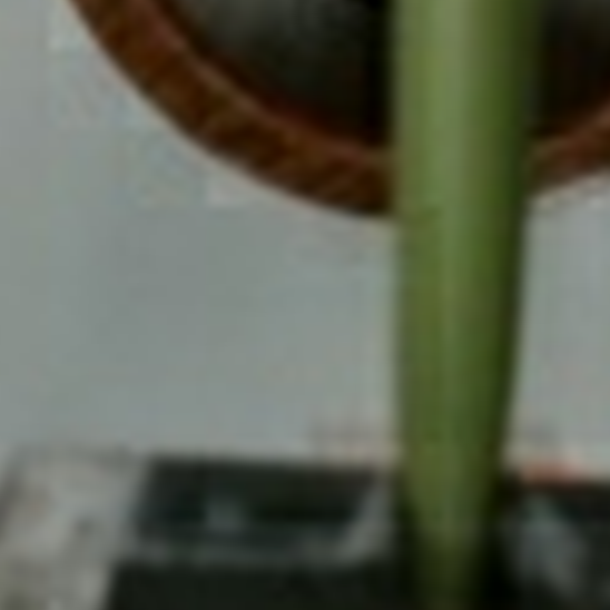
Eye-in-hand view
(1) does the camera sit more than 7 cm from point (x=368, y=191)
Solution: yes
(2) How far is point (x=280, y=122) from where the picture was taken (cm)?
Solution: 16.8 cm
(3) What distance is point (x=4, y=182) from the camera at (cm)?
Solution: 33.0 cm
(4) Depth of point (x=290, y=329) from the viewer (cm)?
Solution: 33.8 cm
(5) Does point (x=349, y=388) fall at a range of less than 10 cm from the camera?
Solution: no
(6) Compare point (x=182, y=83) with point (x=93, y=408): which one is closer to the camera?
Solution: point (x=182, y=83)
